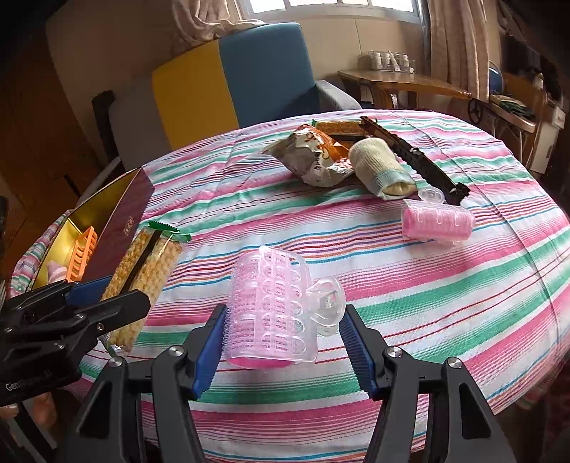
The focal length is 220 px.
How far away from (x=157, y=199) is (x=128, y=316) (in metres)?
0.286

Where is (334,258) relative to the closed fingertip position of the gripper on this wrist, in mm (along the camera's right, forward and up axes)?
(40, 48, 30)

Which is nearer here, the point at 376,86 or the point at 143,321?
the point at 143,321

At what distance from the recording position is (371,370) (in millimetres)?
68

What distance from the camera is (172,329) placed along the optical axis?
16.1 cm

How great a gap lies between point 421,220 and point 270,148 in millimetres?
197

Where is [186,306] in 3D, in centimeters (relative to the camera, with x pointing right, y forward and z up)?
(-8.6, 17.5, -4.9)

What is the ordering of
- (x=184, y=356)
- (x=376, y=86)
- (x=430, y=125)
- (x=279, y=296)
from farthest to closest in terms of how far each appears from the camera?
(x=376, y=86), (x=430, y=125), (x=279, y=296), (x=184, y=356)

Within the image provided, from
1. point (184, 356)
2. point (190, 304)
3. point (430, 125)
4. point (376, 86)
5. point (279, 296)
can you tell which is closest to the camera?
point (184, 356)

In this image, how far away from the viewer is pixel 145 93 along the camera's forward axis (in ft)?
2.394

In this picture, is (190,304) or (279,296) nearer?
(279,296)

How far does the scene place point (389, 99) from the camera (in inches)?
24.95

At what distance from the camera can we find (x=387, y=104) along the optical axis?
2.114 ft

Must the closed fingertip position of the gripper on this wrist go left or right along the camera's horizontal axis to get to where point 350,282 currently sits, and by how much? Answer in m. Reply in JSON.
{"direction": "right", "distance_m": 0.048}

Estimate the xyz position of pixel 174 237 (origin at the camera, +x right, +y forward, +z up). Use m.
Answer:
(-0.076, 0.138, 0.009)

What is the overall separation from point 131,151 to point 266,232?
1228 millimetres

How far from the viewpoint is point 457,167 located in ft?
0.733

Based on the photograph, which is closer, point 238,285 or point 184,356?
point 184,356

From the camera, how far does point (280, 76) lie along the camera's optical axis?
0.724 meters

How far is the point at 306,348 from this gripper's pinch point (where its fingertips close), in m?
0.035

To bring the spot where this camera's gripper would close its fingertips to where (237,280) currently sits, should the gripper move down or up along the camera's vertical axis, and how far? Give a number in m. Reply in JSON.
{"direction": "up", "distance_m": 0.020}

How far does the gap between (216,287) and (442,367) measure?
0.171 m

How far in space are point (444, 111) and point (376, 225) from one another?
1.106 meters

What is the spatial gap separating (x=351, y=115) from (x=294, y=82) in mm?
575

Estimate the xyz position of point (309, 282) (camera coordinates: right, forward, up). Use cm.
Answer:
(1.4, 12.0, -1.8)

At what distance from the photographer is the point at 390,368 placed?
6.7cm

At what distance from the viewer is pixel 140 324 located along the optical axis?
4.54 inches
